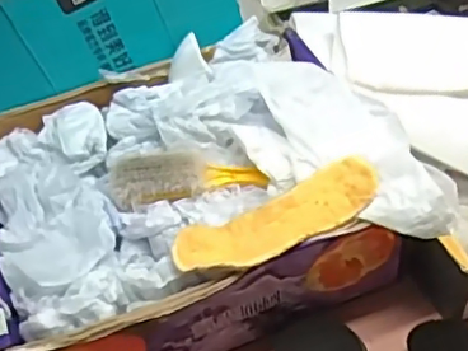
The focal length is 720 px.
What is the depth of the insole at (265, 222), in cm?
66.3
